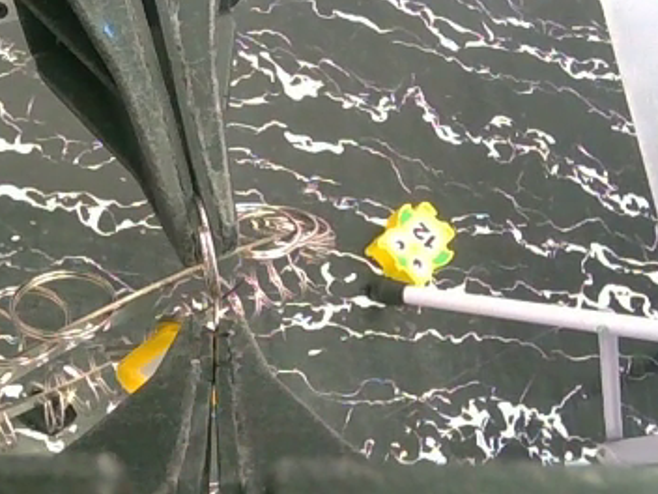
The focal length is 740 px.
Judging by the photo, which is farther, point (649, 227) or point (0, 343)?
point (649, 227)

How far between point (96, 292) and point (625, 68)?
0.67 m

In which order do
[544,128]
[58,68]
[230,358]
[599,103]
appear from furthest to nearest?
[599,103], [544,128], [58,68], [230,358]

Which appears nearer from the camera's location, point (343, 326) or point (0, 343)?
point (0, 343)

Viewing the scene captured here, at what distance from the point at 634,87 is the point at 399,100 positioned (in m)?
0.34

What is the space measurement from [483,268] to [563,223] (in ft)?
0.40

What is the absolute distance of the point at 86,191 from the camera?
1.531 ft

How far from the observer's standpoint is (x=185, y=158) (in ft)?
0.49

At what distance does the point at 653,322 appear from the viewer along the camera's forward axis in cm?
46.3

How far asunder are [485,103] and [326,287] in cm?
28.1

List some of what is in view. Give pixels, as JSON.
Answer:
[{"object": "orange key", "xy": [150, 354]}, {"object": "keyring", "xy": [27, 326]}]

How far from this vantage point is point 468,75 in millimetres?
717

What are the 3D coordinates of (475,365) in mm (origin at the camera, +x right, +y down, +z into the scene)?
(111, 91, 587)

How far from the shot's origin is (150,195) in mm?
161

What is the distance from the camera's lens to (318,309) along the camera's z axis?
1.736 ft

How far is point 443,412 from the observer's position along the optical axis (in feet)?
1.82

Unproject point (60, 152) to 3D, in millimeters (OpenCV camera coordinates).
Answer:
(-177, -63, 466)

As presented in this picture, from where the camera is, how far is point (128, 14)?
139mm
